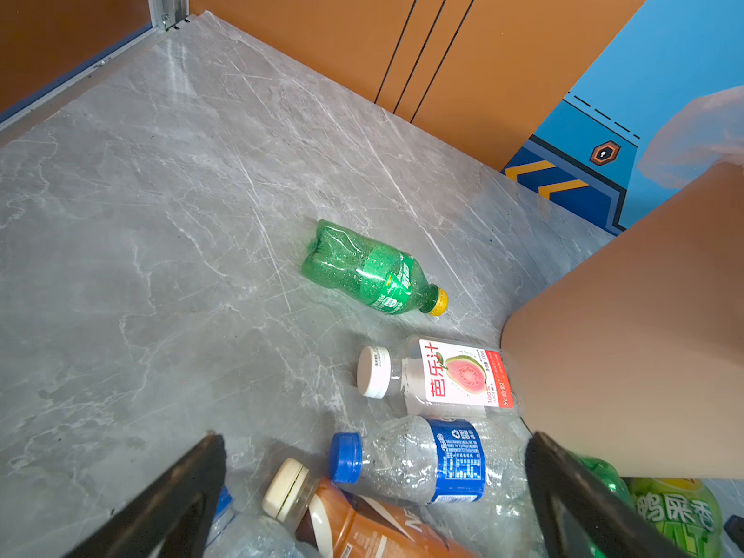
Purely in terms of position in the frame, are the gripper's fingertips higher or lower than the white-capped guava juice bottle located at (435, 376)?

Lower

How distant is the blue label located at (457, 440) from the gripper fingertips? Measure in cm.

17.5

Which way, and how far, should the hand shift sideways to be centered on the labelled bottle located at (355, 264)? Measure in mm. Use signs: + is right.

-16

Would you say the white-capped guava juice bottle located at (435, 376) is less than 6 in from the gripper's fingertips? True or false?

False

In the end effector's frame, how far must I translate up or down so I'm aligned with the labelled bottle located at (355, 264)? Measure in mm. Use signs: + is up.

-34

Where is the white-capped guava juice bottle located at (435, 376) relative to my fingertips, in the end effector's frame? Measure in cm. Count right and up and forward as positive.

[5.4, -10.8, 14.3]

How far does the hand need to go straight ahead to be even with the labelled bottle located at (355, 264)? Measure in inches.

7.9

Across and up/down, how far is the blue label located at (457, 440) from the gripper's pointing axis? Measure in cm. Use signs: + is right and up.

[6.5, -12.8]

